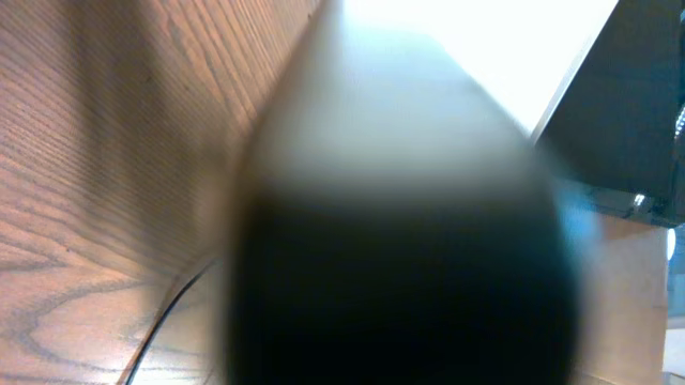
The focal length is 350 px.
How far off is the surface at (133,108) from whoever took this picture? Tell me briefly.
Somewhere near 25.7 cm.

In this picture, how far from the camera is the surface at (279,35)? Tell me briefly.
40.2 cm from the camera.

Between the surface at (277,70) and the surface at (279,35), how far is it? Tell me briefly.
Straight line: 3.8 cm.

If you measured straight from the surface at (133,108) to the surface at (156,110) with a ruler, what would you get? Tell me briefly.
The distance is about 2.1 cm.

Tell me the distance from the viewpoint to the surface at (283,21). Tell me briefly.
The camera is 40.2 cm from the surface at (283,21).

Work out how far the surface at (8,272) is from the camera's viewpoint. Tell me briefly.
Its depth is about 21.1 cm.

